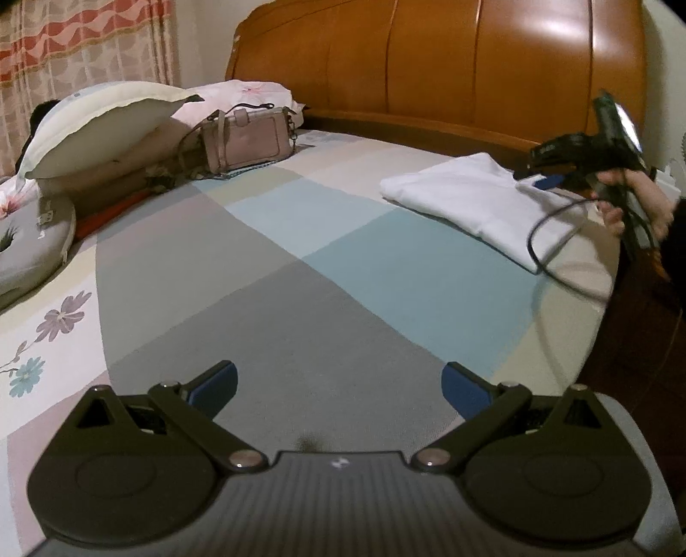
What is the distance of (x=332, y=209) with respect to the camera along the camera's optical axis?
18.02 inches

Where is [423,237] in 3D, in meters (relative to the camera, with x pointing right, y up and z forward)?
(0.101, 0.063, 0.378)

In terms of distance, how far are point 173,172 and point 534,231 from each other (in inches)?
30.93

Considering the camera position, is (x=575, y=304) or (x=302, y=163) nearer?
(x=575, y=304)

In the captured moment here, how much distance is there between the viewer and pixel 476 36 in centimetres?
48.5

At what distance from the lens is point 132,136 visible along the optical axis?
0.54 m

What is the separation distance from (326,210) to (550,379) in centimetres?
36.3

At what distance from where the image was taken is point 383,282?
1.041 feet

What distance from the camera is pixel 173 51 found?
64.24 inches

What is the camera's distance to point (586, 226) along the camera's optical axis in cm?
37.9

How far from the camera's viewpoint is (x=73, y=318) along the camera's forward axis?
0.31 metres

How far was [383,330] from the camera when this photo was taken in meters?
0.27

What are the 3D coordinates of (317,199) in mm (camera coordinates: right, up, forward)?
(-37, 141, 493)

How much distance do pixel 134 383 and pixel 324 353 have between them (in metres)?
0.17

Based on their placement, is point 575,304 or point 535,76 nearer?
point 575,304

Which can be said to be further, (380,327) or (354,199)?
(354,199)

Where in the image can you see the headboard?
(471, 64)

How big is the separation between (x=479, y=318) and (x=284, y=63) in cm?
121.0
